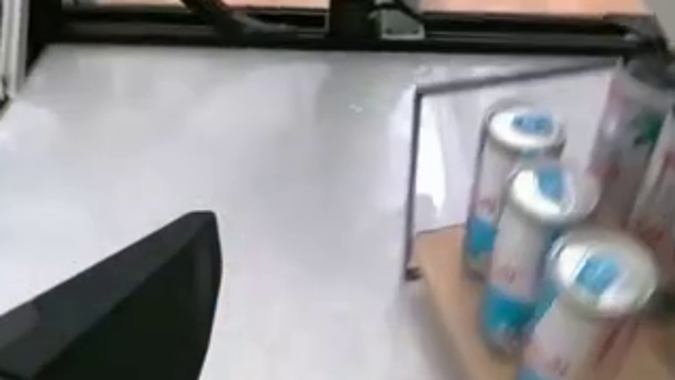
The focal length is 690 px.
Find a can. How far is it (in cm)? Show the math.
Pixel: (601, 270)
Edge pixels: (532, 326), (626, 350)
Size in the image = √((626 - 532)² + (350 - 326)²) = 97 px
True size ≈ 4.8 cm
Depth = focal length × true size / size in the image = 690 × 4.8 / 97 = 34.1 cm
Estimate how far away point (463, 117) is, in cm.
72.9
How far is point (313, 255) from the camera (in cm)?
57.0
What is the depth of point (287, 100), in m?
0.742
